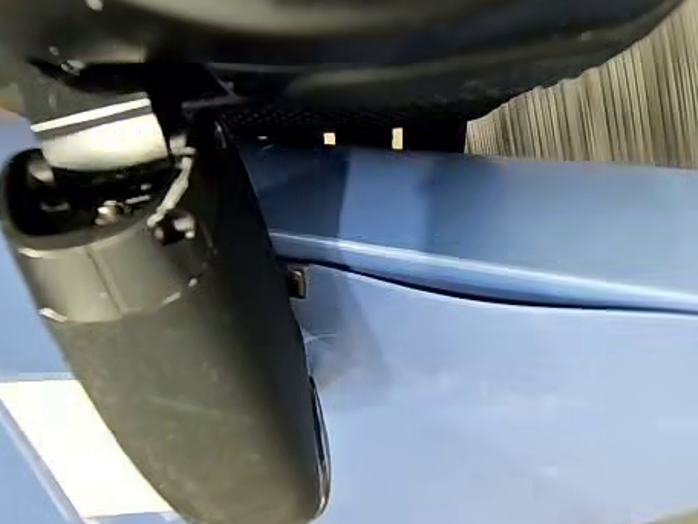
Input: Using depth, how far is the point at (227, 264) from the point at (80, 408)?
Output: 9.8cm
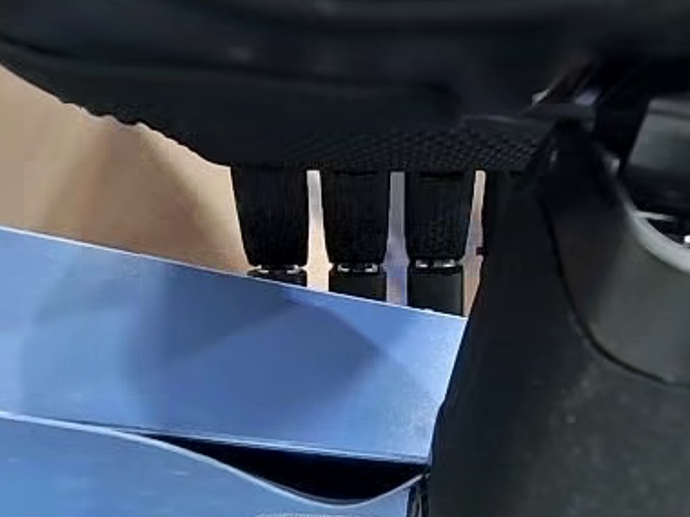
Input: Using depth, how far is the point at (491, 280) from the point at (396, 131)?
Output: 2.6cm
